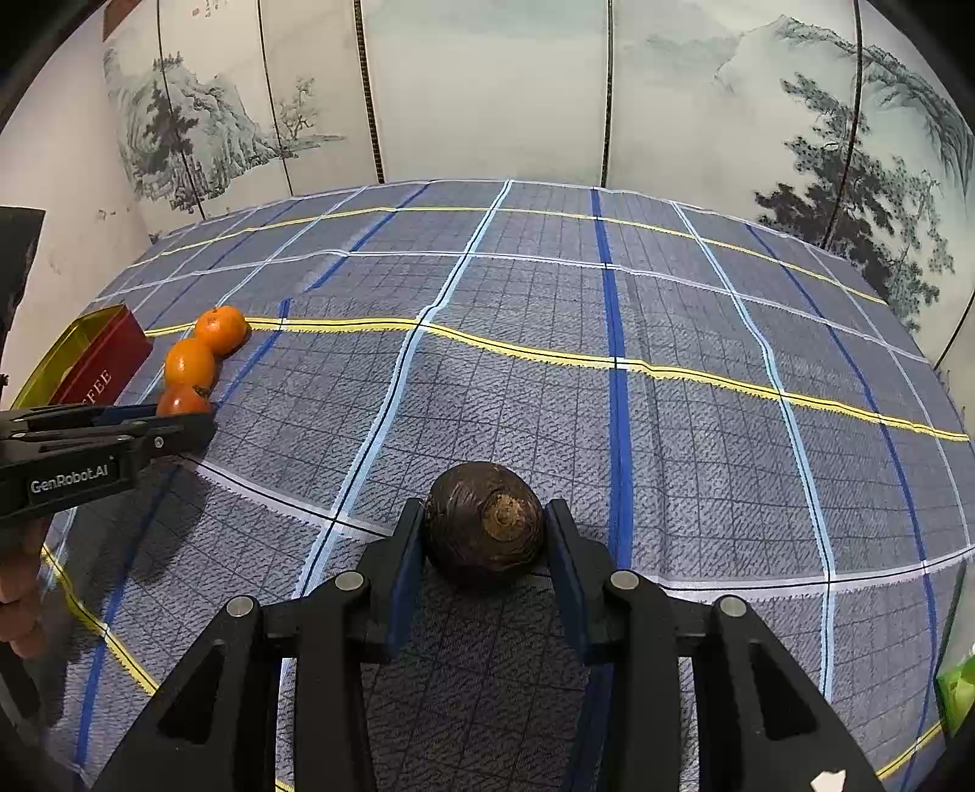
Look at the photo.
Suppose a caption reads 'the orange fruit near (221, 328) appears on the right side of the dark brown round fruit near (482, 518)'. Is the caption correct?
No.
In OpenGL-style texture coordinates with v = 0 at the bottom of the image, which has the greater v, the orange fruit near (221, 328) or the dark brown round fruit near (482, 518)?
The orange fruit.
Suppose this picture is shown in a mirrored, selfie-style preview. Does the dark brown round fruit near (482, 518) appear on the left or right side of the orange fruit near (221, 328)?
Left.
